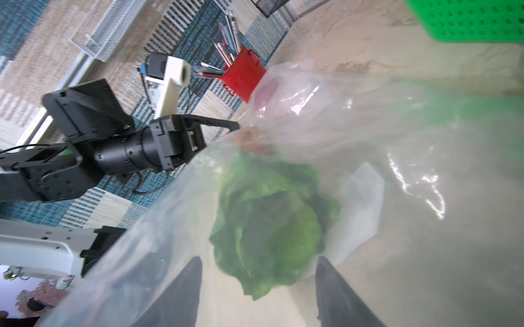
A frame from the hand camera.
**Question:** Compared with the red pencil cup near [243, 75], is the green basket near [455, 21] further right or left in the photo?
**Answer:** right

**Question:** Looking at the green basket near [455, 21], would the red pencil cup near [243, 75] have to come closer to the camera or go farther from it to end up there?
**Answer:** closer

